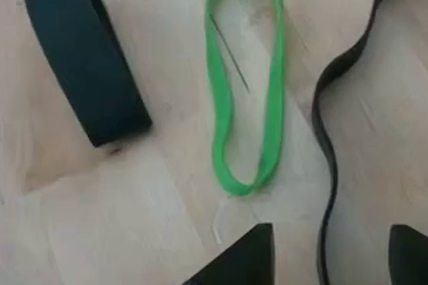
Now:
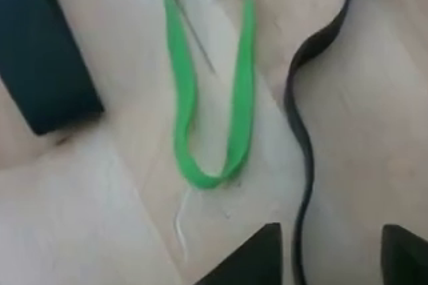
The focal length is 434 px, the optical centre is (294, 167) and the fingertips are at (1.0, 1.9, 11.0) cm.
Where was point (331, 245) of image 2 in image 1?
[354, 249]
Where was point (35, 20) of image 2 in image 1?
[95, 48]
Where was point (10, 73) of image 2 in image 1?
[73, 94]
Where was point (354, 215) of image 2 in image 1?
[374, 221]
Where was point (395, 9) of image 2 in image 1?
[415, 31]
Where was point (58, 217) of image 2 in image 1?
[111, 219]
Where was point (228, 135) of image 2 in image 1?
[261, 147]
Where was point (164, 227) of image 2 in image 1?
[203, 228]
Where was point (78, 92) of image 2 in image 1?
[129, 109]
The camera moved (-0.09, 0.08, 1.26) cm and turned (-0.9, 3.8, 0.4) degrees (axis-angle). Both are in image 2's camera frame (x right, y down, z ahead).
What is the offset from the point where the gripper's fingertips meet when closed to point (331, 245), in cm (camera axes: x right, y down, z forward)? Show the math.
Same point in image 1: (354, 249)
Lens distortion: small
Without the rotation = (354, 249) rotated by (0.9, -3.8, -0.4) degrees = (325, 241)
Parallax in x = 325 - 331 = -6 px, too small to triangulate
Depth by eye ≈ 12.0 cm
Right of the camera = (x - centre x) × depth / focal length = (331 - 294) × 12.0 / 434 = 1.0 cm
Down from the camera = (y - centre y) × depth / focal length = (245 - 167) × 12.0 / 434 = 2.2 cm
From the fingertips = (right, down, depth) - fingertips = (1.0, 2.2, 12.0) - (1.0, 1.9, 11.0) = (0.0, 0.3, 1.0) cm
Is that point where the fingertips would close? maybe
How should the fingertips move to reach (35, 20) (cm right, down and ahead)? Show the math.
Same point in image 1: (95, 48)
Lens distortion: small
Without the rotation = (95, 48) rotated by (0.9, -3.8, -0.4) degrees = (57, 38)
Parallax in x = 57 - 35 = 22 px
Pixels from centre = 57 - 294 = -237 px
Depth = (focal length × move right - pixels from centre × move ahead) / parallax = (434 × (-0.09) - (-237) × 1.26) / 22 = (-39.06 - (-298.62)) / 22 = 259.56 / 22 = 11.8 cm
Right of the camera = (x - centre x) × depth / focal length = (35 - 294) × 11.8 / 434 = -7.0 cm
Down from the camera = (y - centre y) × depth / focal length = (20 - 167) × 11.8 / 434 = -4.0 cm
From the fingertips = (right, down, depth) - fingertips = (-7.0, -4.0, 11.8) - (1.0, 1.9, 11.0) = (-8.0, -5.9, 0.8) cm
Is that point where the fingertips would close? no
